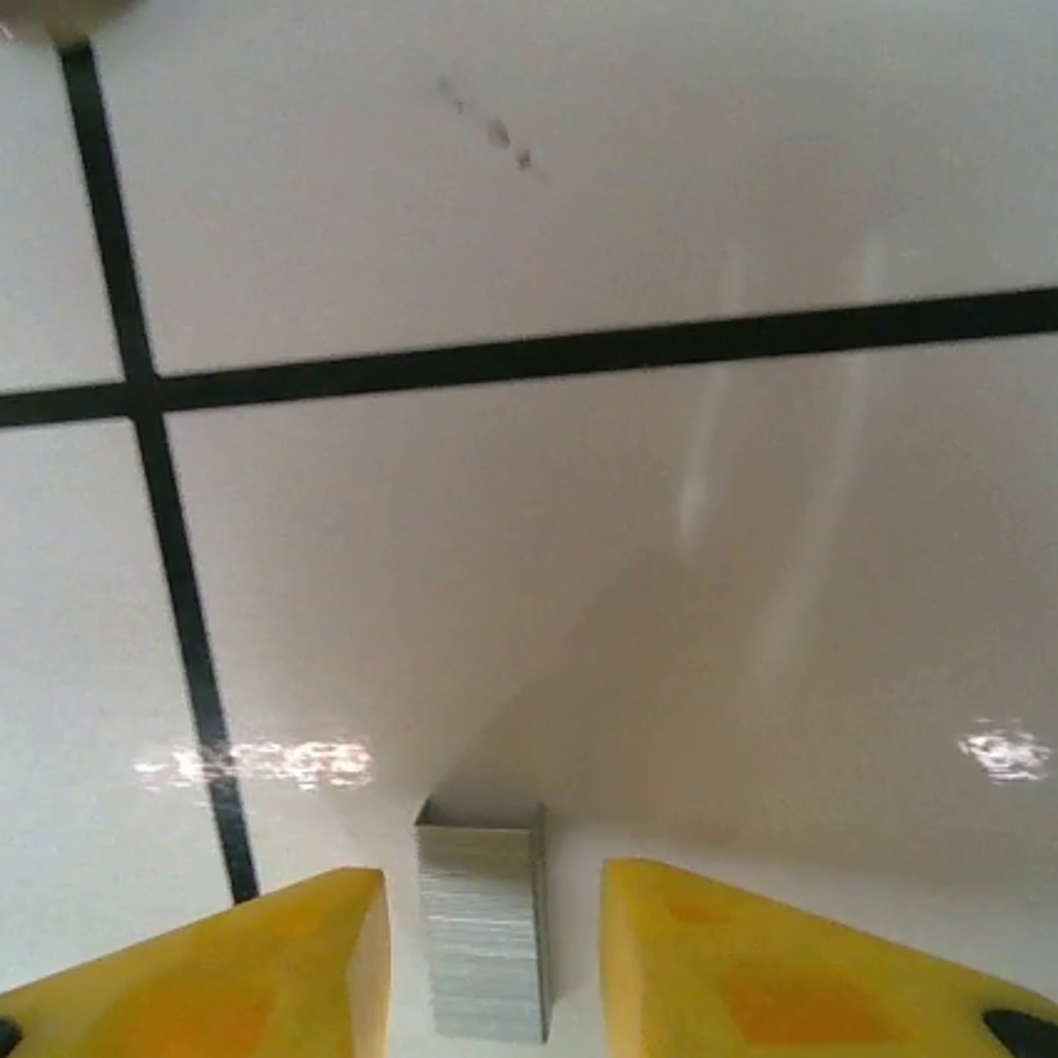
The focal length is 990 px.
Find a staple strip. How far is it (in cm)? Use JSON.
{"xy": [486, 922], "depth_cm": 11.0}
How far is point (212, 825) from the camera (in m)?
0.115
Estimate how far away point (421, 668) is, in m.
0.103
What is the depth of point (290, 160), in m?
0.091
